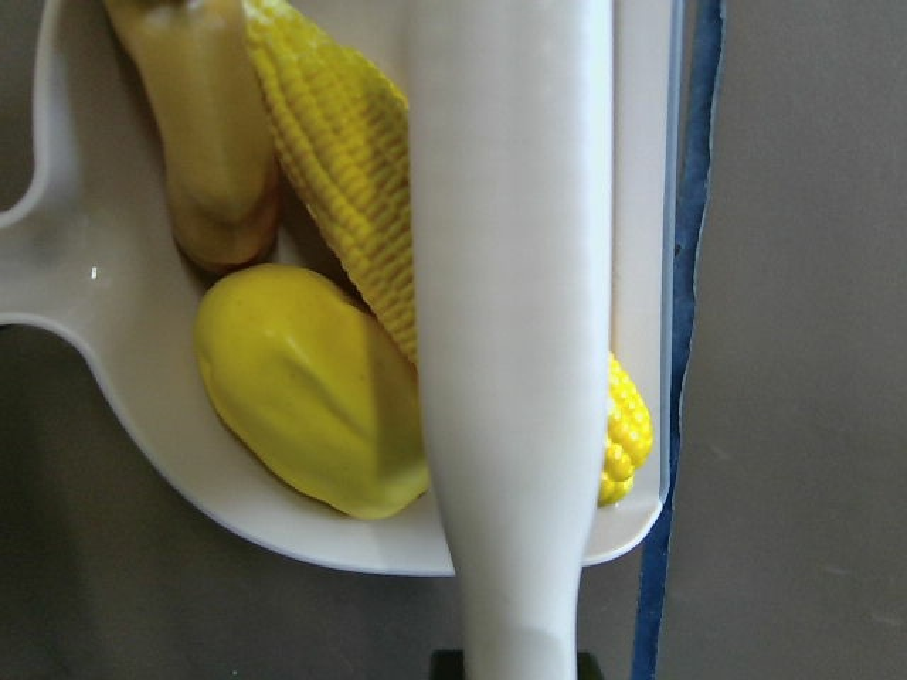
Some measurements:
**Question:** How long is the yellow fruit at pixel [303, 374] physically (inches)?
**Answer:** Approx. 3.6 inches

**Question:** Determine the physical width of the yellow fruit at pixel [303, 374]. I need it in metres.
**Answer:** Approx. 0.056 metres

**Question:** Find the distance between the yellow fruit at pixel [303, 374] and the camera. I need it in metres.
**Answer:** Approx. 0.189 metres

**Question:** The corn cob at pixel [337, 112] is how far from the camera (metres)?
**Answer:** Approx. 0.174 metres

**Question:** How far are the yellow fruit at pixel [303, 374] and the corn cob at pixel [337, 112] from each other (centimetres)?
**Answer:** Approx. 7.3 centimetres

